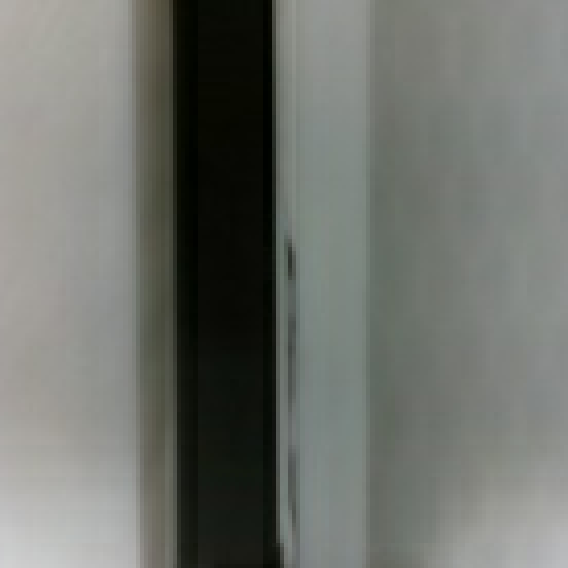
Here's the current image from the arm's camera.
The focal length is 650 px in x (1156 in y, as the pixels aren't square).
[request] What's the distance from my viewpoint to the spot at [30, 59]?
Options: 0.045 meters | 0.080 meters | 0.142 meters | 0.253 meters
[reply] 0.080 meters
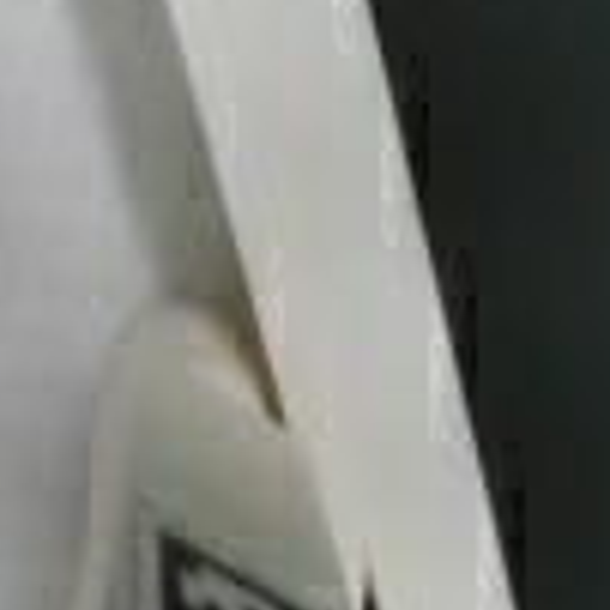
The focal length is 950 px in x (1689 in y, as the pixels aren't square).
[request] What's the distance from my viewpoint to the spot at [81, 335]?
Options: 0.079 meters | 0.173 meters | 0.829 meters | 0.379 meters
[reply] 0.173 meters
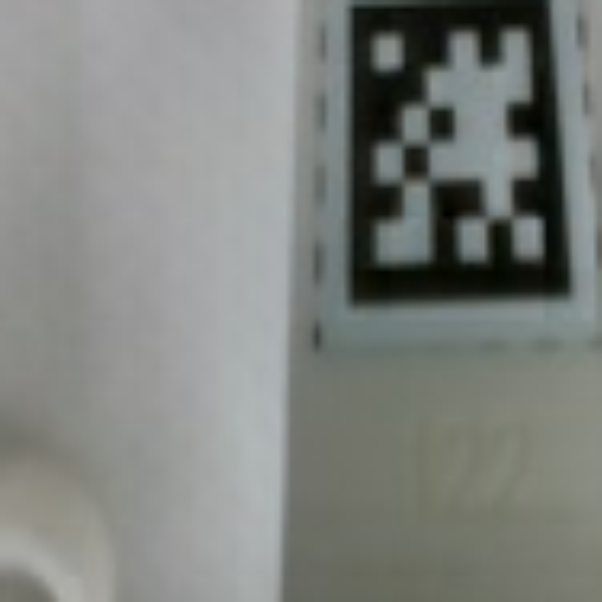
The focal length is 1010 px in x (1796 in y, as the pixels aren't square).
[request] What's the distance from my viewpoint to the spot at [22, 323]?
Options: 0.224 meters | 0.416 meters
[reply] 0.224 meters
